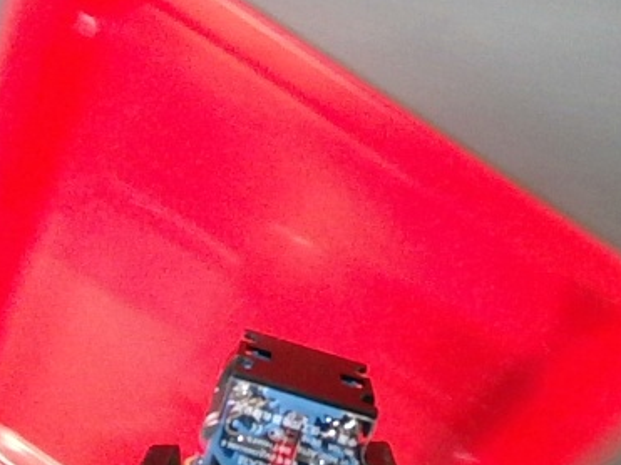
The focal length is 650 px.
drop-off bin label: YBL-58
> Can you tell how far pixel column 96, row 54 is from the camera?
I'd say 0.258 m.
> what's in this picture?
a blurry close-up looking into a bright red plastic container on a grey surface, with a blue and black electronic-looking part at the bottom edge.
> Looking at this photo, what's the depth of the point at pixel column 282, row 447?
Roughly 0.136 m.
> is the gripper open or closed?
can't tell from this view
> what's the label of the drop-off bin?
the drop-off bin's label is YBL-58.
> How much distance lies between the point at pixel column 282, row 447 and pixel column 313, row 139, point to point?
I get 0.138 m.
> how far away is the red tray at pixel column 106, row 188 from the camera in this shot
Looks like 0.283 m.
